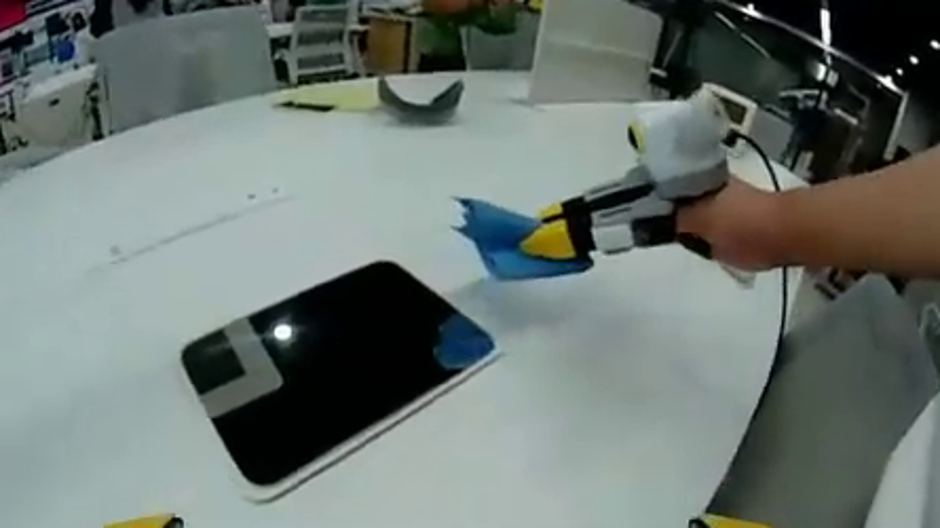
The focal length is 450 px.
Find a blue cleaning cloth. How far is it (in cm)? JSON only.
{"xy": [495, 231], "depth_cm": 36.6}
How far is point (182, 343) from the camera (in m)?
0.36
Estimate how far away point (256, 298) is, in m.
0.41
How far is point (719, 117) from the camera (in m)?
0.24
